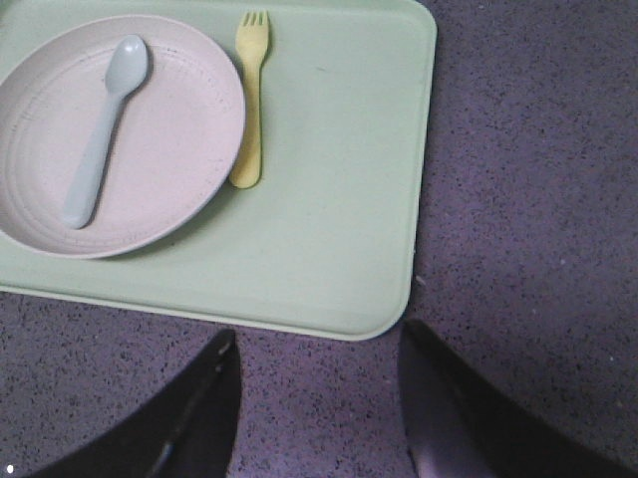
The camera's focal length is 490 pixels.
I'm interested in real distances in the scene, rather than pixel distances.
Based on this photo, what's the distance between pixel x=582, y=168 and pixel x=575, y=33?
~115 mm

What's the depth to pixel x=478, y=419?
~74 mm

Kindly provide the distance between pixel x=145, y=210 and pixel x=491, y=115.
~252 mm

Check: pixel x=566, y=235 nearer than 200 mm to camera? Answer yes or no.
no

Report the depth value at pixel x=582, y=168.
~328 mm

